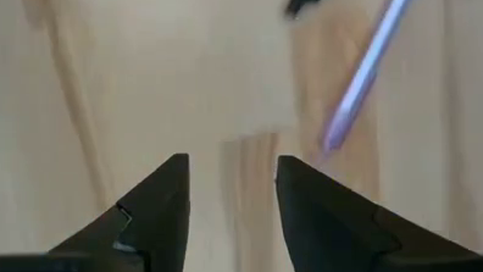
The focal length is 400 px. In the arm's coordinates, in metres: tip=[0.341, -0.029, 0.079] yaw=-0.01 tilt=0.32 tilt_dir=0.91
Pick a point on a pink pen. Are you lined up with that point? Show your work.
Pink pen: pixel (384, 33)
Spot straight below the gripper: (188, 128)
Gap right in the picture ≈ 0.102 m
Gap up in the picture ≈ 0.045 m
Picture right, in the arm's axes = (cos(yaw), sin(yaw)) = (cos(-0.01), sin(-0.01)) = (1.000, -0.010)
Picture up, in the arm's axes = (-sin(yaw), cos(yaw)) = (0.010, 1.000)
Move = gap right × picture right + gap up × picture up = 0.102 × (1.000, -0.010) + 0.045 × (0.010, 1.000) = (0.102, 0.044) m
Goal = tip + move = (0.341, -0.029) + (0.102, 0.044) = (0.443, 0.015) m
Distance to move = √(0.102² + 0.044²) = 0.111 m
Lined up (within 0.02 m)? 0.111 ≥ 0.02, so no
